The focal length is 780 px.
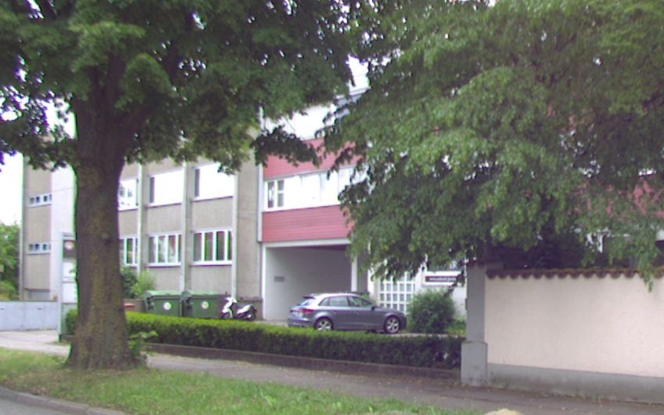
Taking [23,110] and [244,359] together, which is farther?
[244,359]

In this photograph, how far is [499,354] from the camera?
37.9 ft

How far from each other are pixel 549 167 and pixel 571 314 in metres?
2.20

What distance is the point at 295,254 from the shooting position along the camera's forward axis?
131 feet

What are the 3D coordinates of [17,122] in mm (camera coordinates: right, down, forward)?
(-5409, -1394, 15269)

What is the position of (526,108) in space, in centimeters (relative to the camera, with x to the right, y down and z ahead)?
(277, -138, 1097)

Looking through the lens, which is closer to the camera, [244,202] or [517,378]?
[517,378]

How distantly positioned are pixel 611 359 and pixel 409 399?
9.19 ft

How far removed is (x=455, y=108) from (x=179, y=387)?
520 centimetres

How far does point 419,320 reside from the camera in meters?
28.7

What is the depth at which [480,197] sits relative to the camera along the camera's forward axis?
11637mm

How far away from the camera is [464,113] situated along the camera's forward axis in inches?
398

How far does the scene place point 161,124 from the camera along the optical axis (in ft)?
45.2

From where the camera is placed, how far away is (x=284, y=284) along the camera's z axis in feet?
129

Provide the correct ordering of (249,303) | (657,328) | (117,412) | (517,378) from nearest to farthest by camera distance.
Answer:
1. (657,328)
2. (117,412)
3. (517,378)
4. (249,303)

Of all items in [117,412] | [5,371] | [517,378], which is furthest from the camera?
[5,371]

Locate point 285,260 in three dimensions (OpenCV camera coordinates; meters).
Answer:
(-2.14, 2.53, 39.46)

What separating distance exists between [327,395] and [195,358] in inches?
339

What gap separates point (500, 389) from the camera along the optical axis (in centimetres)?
1138

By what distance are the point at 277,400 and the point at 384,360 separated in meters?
4.70

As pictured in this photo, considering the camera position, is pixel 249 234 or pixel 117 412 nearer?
pixel 117 412

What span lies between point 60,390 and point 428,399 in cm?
519

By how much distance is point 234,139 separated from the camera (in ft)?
59.1
